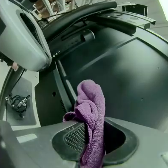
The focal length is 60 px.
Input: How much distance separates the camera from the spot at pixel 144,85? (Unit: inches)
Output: 4.2
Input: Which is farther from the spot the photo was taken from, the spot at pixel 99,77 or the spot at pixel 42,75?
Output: spot at pixel 42,75
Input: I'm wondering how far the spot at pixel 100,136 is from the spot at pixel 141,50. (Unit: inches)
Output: 10.2
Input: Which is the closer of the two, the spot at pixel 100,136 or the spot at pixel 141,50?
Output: spot at pixel 100,136
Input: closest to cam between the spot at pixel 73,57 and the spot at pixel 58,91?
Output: spot at pixel 58,91
